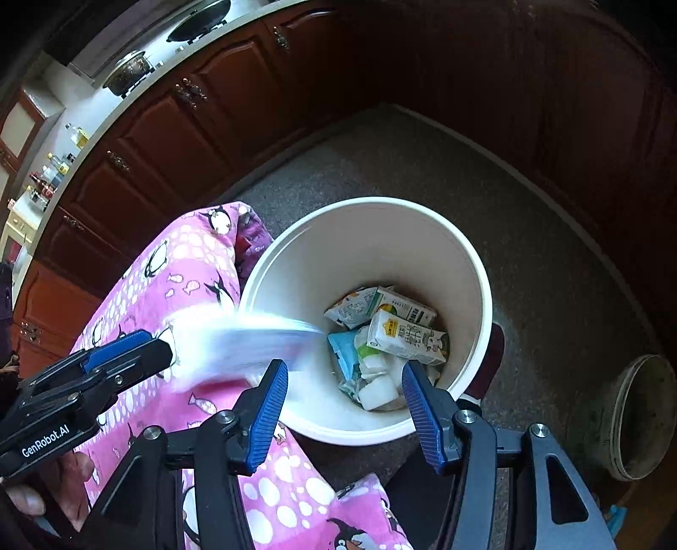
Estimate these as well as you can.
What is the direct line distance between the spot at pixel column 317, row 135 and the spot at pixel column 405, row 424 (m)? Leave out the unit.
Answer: 1.316
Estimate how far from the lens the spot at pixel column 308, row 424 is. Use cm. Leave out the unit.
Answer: 21.7
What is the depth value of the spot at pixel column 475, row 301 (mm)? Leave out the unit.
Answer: 227
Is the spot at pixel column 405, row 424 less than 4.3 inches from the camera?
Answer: no
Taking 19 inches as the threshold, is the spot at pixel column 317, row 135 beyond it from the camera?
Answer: yes
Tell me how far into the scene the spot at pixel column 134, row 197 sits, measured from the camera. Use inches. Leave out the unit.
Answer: 33.6
